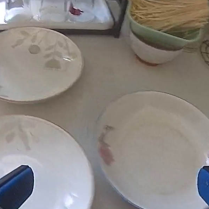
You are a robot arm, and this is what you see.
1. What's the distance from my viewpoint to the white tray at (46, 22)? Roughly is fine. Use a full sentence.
In this image, the depth of the white tray at (46, 22) is roughly 0.52 m.
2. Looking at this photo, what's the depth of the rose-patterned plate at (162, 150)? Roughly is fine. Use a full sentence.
The distance from the camera to the rose-patterned plate at (162, 150) comes out to 0.39 m.
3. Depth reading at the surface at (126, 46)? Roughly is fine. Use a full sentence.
The picture puts the surface at (126, 46) at a depth of 0.54 m.
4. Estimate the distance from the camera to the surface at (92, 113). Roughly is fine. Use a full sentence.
From where the picture was taken, the surface at (92, 113) is about 0.42 m away.
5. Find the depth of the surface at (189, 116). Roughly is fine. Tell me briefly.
The surface at (189, 116) is at a depth of 0.41 m.
